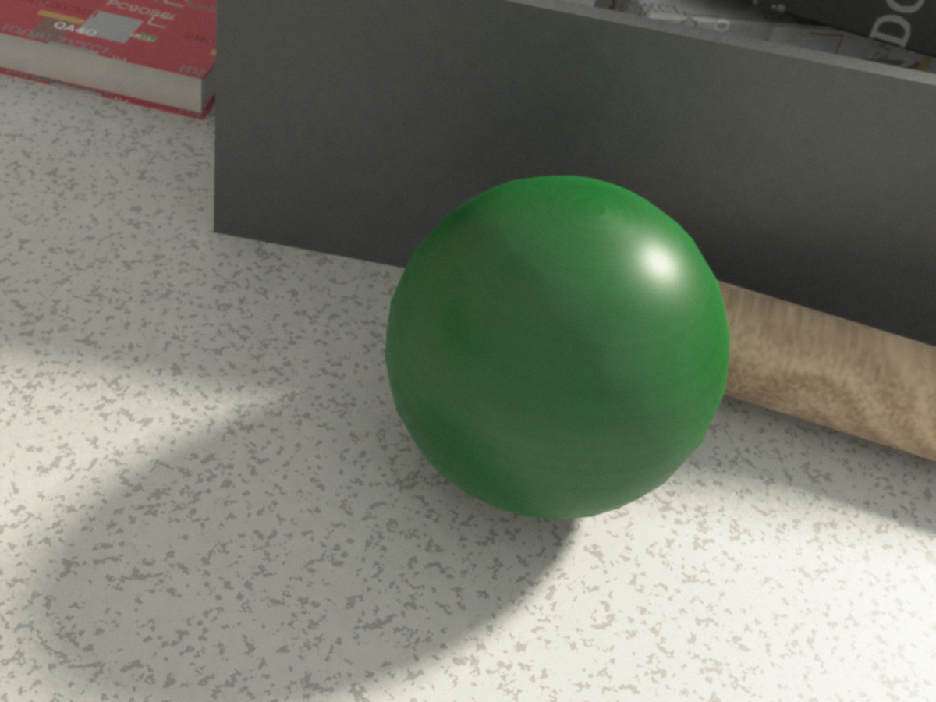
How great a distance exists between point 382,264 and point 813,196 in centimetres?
10.5

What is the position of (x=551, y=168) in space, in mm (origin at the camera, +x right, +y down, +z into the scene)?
(19, -42, 263)

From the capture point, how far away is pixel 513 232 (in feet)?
0.646

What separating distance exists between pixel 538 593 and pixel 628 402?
49mm

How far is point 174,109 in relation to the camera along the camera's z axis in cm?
32.0

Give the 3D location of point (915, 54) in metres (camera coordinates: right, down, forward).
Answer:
(0.138, -0.091, 0.350)

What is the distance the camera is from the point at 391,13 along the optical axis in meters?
0.241

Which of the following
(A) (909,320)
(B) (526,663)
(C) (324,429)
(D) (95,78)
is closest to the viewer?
(B) (526,663)

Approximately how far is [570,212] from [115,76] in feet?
0.575

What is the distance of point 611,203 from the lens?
0.203 meters

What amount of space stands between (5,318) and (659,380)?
0.147m

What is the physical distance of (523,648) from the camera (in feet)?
0.689

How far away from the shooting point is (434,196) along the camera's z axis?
271 millimetres

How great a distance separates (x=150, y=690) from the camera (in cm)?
19.2

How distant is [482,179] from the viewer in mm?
267

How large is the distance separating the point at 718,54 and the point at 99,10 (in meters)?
0.186

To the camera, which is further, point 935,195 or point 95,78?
point 95,78

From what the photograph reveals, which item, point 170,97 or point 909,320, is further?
point 170,97

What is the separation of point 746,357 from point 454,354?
0.283ft

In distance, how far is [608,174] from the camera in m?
0.263

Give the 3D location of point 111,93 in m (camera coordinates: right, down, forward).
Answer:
(-0.101, -0.073, 0.321)

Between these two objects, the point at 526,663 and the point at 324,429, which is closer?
the point at 526,663

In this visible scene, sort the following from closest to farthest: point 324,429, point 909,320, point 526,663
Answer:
point 526,663 < point 324,429 < point 909,320
